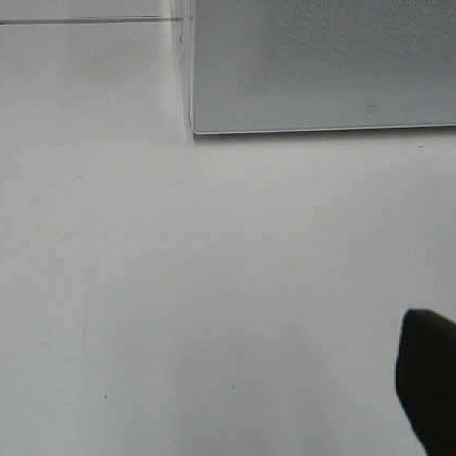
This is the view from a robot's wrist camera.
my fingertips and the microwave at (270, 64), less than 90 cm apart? yes
